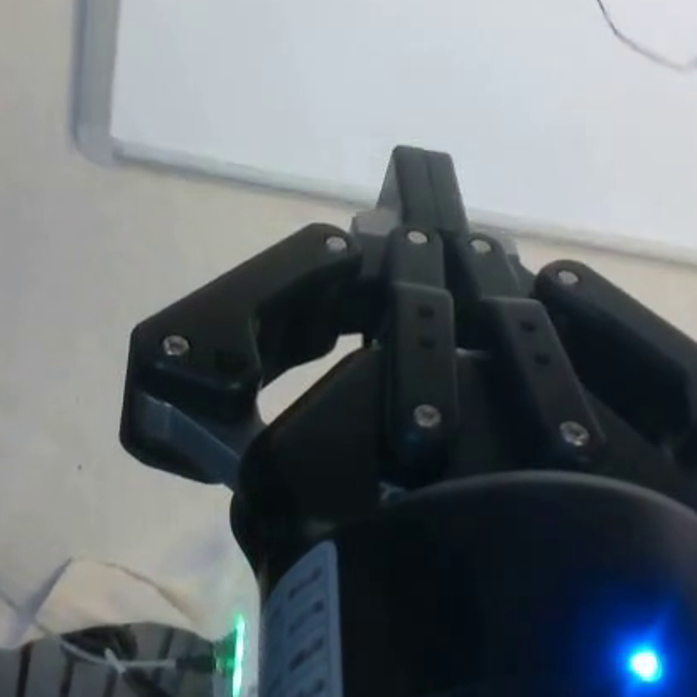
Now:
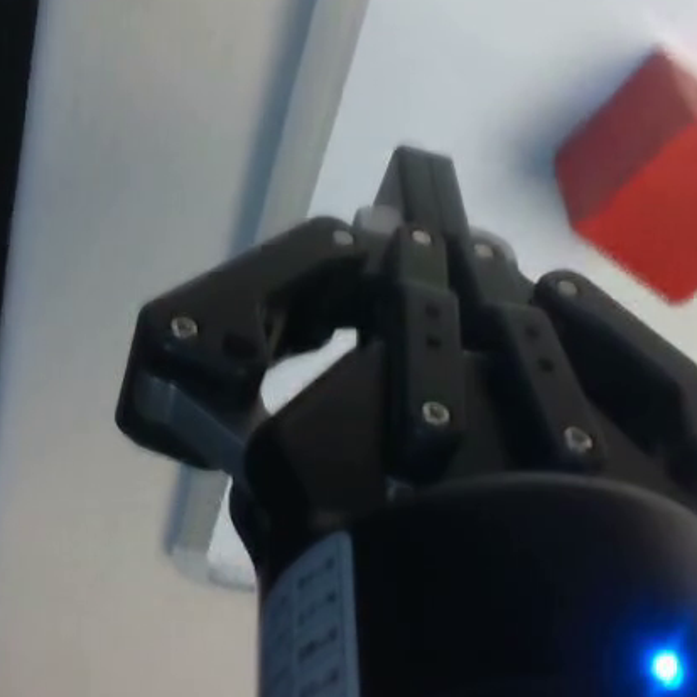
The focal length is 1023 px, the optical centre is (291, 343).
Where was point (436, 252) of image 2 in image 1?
moved
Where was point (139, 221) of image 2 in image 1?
out of view
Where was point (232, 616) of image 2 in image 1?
[130, 227]
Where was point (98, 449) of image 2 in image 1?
out of view
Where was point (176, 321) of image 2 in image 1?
moved
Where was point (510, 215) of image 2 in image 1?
out of view
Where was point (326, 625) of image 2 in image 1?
on the gripper
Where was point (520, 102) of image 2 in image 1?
out of view
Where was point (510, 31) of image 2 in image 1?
out of view
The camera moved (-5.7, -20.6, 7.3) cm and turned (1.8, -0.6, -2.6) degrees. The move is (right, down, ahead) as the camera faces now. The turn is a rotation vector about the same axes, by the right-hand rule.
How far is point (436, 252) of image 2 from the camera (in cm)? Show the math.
In image 1: it moved, so can't triangulate
Depth by eye ≈ 18.1 cm
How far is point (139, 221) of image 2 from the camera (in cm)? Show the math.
In image 1: out of view, so can't triangulate
Depth by eye ≈ 40.6 cm
